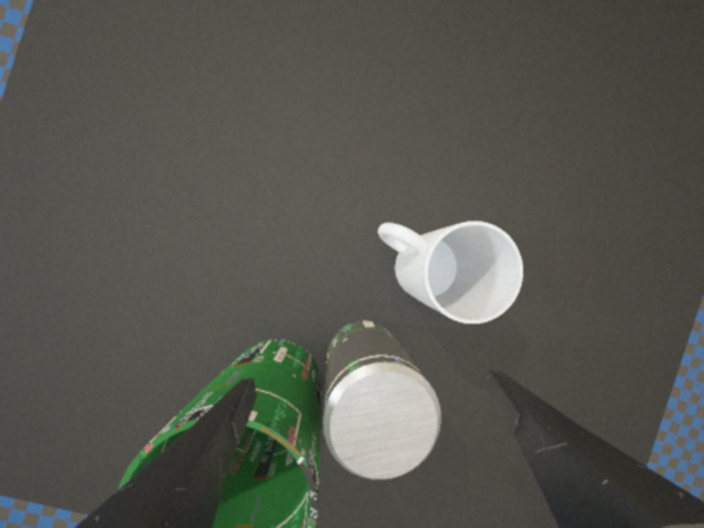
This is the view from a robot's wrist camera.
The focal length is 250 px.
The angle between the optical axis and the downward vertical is 5 degrees.
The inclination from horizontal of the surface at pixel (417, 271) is 89 degrees.
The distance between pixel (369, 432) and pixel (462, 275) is 167 mm.
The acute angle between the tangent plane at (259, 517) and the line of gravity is 1 degree.
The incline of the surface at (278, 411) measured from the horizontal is 89 degrees.
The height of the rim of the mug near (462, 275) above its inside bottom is 87 mm.
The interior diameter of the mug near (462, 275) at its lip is 67 mm.
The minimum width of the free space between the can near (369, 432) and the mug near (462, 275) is 41 mm.
